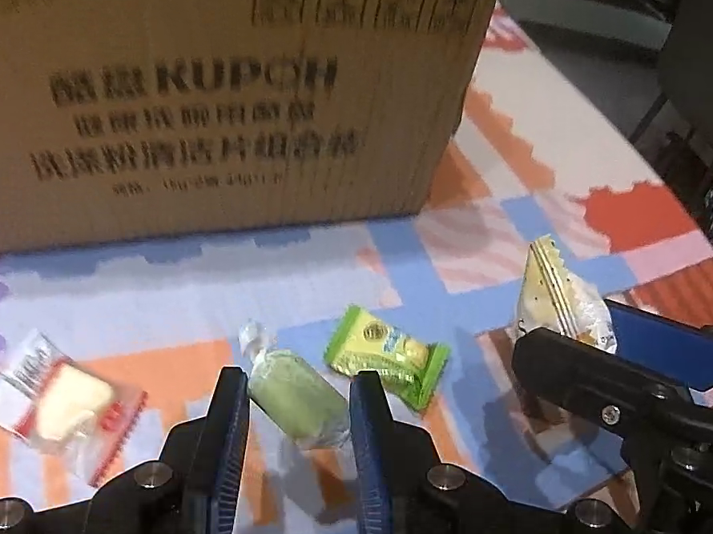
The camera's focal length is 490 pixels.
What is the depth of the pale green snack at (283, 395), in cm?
12.6
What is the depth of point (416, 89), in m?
0.183
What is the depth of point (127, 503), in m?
0.072
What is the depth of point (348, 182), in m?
0.220
